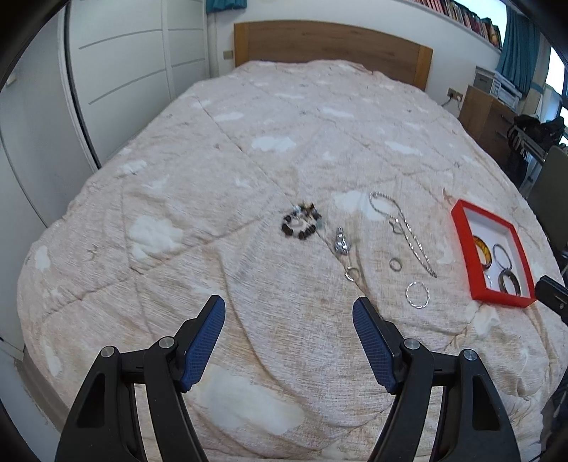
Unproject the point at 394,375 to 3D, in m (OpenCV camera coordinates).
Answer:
(0.038, 0.048, 0.061)

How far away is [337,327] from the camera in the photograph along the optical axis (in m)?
0.24

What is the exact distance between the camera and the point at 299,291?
26.2 centimetres

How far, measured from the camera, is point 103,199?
341 mm

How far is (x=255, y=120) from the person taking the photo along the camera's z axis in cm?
55.9

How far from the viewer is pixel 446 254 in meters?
0.29

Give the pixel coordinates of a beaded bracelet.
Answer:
(302, 223)

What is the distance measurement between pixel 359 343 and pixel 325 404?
3.22 inches

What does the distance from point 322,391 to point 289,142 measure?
18.82 inches

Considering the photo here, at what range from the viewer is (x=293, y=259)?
0.28m

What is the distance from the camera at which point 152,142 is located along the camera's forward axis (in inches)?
19.74

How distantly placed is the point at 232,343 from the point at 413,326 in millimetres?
218

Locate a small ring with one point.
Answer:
[395, 265]

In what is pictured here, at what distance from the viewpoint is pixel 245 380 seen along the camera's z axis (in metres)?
0.20

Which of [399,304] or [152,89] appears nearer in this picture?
[399,304]

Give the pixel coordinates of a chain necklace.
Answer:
[405,227]

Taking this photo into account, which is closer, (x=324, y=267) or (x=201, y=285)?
(x=201, y=285)

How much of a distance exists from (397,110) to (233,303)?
1.02 m

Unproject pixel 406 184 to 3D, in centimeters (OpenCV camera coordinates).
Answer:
(24.6, -12.0, 39.9)

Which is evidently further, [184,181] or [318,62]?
[318,62]
